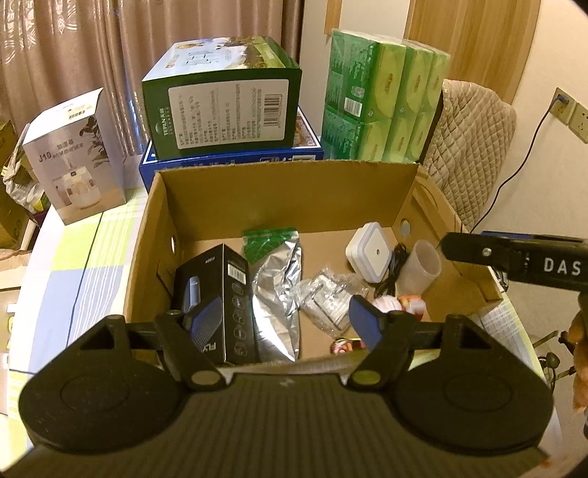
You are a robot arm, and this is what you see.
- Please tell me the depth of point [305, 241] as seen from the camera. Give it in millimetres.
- ~393 mm
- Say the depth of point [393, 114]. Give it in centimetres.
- ~40.7 cm
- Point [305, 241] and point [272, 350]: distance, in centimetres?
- ~17.6 cm
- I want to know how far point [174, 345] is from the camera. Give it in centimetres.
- ~7.4 cm
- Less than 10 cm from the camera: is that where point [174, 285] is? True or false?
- false
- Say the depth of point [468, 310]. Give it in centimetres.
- ~24.6 cm
